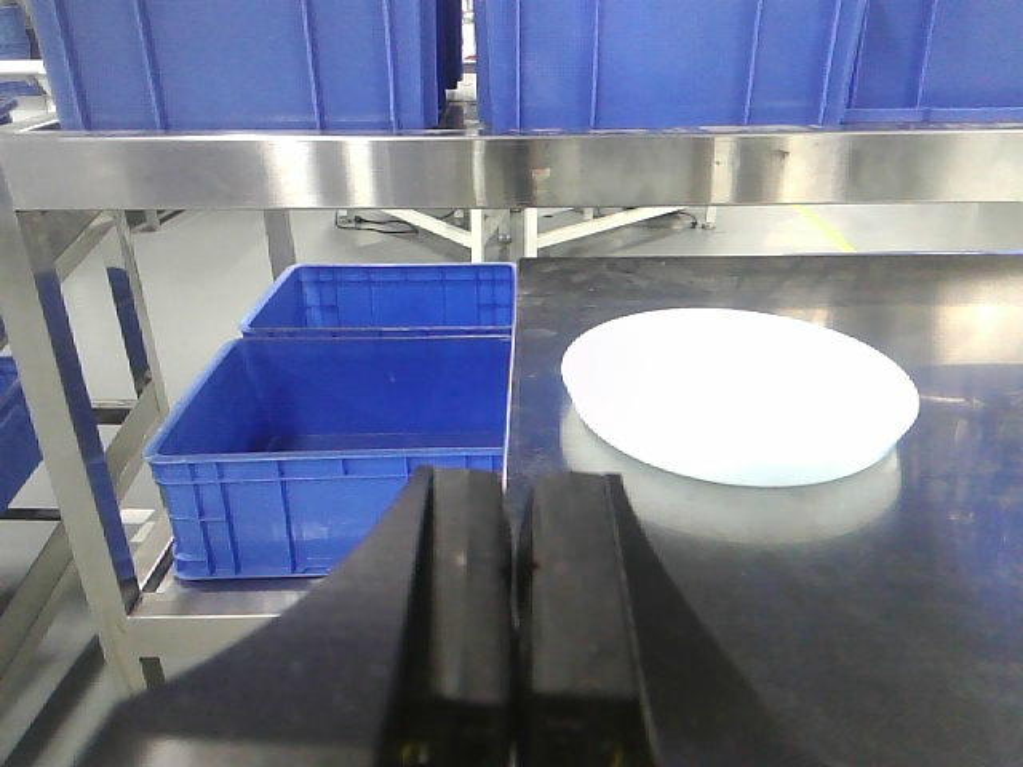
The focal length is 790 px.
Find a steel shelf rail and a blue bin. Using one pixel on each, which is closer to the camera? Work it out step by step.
Steel shelf rail: at (151, 615), depth ≈ 88.2 cm
Blue bin: at (566, 64), depth ≈ 65.9 cm
Depths: 65.9 < 88.2
Answer: blue bin
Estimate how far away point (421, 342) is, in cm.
116.7
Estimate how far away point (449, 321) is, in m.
1.384
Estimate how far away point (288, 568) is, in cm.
93.7
